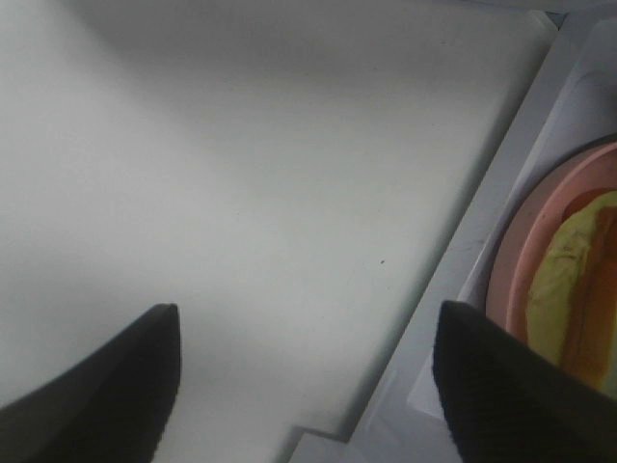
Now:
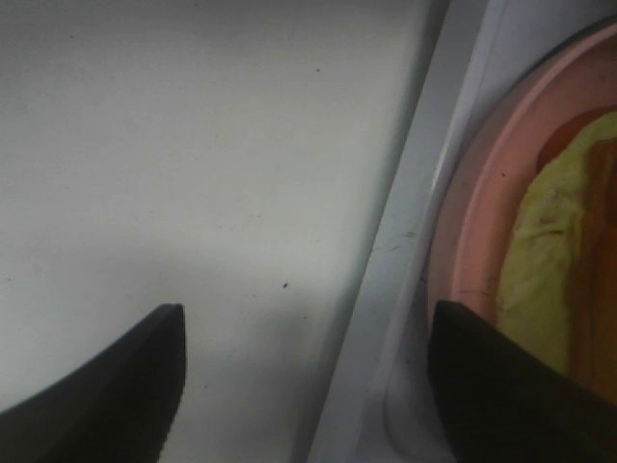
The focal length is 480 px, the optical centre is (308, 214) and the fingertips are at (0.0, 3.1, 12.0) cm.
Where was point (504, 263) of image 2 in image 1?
[537, 271]
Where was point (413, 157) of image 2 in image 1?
[486, 193]
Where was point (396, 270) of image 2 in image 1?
[466, 263]
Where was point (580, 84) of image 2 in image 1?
[599, 171]
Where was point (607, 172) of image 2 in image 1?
[608, 225]
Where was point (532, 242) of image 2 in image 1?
[556, 260]
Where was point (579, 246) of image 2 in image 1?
[584, 268]
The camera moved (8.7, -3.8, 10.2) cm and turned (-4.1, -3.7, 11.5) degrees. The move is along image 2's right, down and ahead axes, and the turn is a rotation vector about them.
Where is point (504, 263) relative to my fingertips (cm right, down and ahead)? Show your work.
Same point in image 1: (537, 271)
Lens distortion: small
With the camera's turn undone = (537, 271) rotated by (4.1, 3.7, -11.5) degrees = (579, 187)
Parallax in y = 187 - 263 = -76 px
Pixels from centre = 187 - 214 = -27 px
Depth = (focal length * move down - pixels from centre * move ahead) / parallax = (480 * (-3.8) - (-27) * 10.2) / (-76) = (-1824 - (-275.4)) / (-76) = -1548.6 / (-76) = 20.4 cm
Right of the camera = (x - centre x) * depth / focal length = (504 - 308) * 20.4 / 480 = 8.3 cm
Down from the camera = (y - centre y) * depth / focal length = (263 - 214) * 20.4 / 480 = 2.1 cm
From the fingertips = (right, down, depth) - fingertips = (8.3, 2.1, 20.4) - (0.0, 3.1, 12.0) = (8.3, -1.0, 8.4) cm
Between the fingers? no
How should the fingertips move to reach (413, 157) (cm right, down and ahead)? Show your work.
Same point in image 1: (486, 193)
Lens distortion: small
With the camera's turn undone = (486, 193) rotated by (4.1, 3.7, -11.5) degrees = (512, 118)
Parallax in x = 512 - 413 = 99 px
Pixels from centre = 512 - 308 = 204 px
Depth = (focal length * move right - pixels from centre * move ahead) / parallax = (480 * 8.7 - 204 * 10.2) / 99 = (4176 - 2080.8) / 99 = 2095.2 / 99 = 21.2 cm
Right of the camera = (x - centre x) * depth / focal length = (413 - 308) * 21.2 / 480 = 4.6 cm
Down from the camera = (y - centre y) * depth / focal length = (157 - 214) * 21.2 / 480 = -2.5 cm
From the fingertips = (right, down, depth) - fingertips = (4.6, -2.5, 21.2) - (0.0, 3.1, 12.0) = (4.6, -5.6, 9.2) cm
Between the fingers? no
